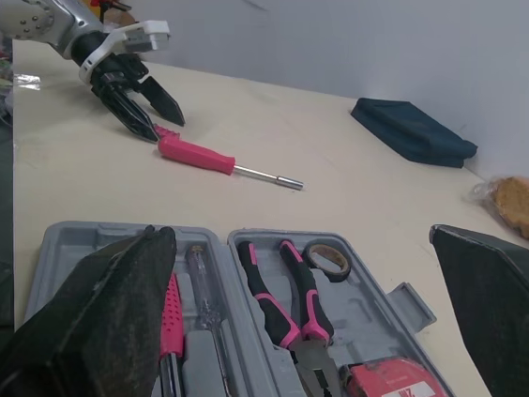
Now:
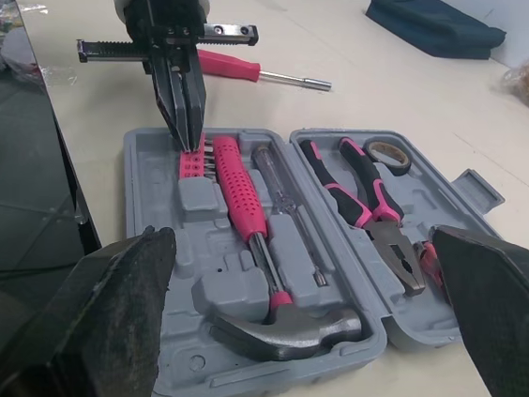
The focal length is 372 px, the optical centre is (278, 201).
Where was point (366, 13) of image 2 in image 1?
[351, 113]
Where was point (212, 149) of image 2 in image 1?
hidden
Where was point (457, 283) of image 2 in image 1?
on the gripper
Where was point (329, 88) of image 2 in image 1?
[301, 187]
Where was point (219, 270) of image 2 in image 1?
hidden
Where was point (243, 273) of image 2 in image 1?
out of view
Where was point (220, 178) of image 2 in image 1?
hidden
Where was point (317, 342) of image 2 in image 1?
out of view
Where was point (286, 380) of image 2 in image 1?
out of view
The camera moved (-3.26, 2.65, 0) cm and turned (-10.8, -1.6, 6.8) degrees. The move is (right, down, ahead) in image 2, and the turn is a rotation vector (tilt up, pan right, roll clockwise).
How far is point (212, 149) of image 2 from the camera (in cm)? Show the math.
Match in image 1: hidden, so can't triangulate
Estimated depth ~ 28.6 cm
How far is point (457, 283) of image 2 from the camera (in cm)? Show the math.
Match in image 1: it moves with the camera, so can't triangulate
Estimated depth ~ 8.7 cm
